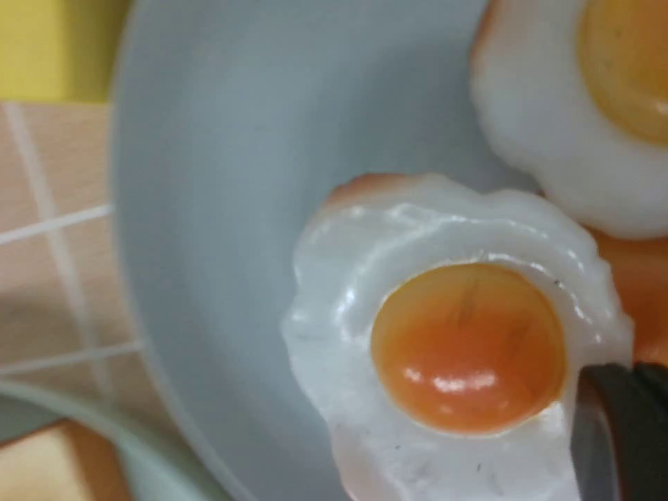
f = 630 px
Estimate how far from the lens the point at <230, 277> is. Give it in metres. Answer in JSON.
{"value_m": 0.170}

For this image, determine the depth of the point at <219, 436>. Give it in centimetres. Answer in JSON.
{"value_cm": 16.5}

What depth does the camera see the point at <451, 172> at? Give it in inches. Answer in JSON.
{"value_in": 5.7}

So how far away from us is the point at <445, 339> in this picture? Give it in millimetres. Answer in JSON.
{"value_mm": 111}

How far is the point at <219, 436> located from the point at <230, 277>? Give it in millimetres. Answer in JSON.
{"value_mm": 41}

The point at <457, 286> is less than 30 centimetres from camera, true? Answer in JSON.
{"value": true}

